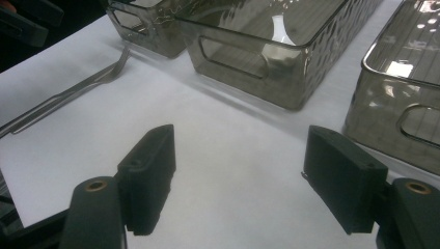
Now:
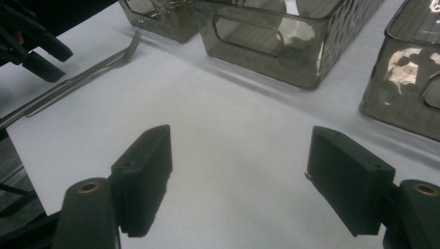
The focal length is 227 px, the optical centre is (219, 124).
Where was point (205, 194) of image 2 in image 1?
[189, 219]
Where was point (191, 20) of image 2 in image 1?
[180, 36]
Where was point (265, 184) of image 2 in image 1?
[247, 209]
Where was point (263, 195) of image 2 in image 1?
[245, 221]
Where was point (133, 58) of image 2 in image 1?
[122, 74]
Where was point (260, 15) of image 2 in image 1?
[244, 38]
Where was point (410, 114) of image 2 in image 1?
[389, 140]
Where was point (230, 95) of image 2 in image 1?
[217, 115]
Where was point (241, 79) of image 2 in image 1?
[228, 97]
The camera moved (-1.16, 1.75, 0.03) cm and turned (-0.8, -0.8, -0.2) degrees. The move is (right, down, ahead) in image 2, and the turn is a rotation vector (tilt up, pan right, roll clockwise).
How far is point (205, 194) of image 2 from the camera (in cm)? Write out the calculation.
In image 1: (189, 219)
Lens distortion: small
With the camera's turn undone = (189, 219) rotated by (0.8, 0.8, 0.2) degrees = (192, 215)
Parallax in y = 215 - 194 = 21 px
Pixels from centre = 215 - 124 = 91 px
Depth = (focal length · move down - pixels from centre · move ahead) / parallax = (227 · 1.75 - 91 · 0.03) / 21 = (397.25 - 2.73) / 21 = 394.52 / 21 = 18.8 cm
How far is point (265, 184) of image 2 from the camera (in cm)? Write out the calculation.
In image 1: (247, 209)
Lens distortion: small
With the camera's turn undone = (247, 209) rotated by (0.8, 0.8, 0.2) degrees = (250, 206)
Parallax in y = 206 - 184 = 22 px
Pixels from centre = 206 - 124 = 82 px
Depth = (focal length · move down - pixels from centre · move ahead) / parallax = (227 · 1.75 - 82 · 0.03) / 22 = (397.25 - 2.46) / 22 = 394.79 / 22 = 17.9 cm
